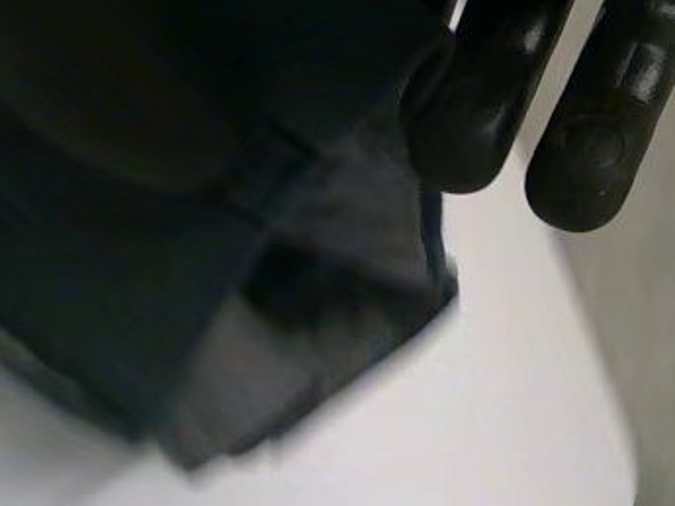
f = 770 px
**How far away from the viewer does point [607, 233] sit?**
Approximately 629 mm.

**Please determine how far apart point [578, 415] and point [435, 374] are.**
It's about 175 mm.

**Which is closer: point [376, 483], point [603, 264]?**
Should be point [376, 483].

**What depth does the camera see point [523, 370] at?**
The camera is 597 mm from point [523, 370].

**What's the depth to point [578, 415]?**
634 mm, roughly.

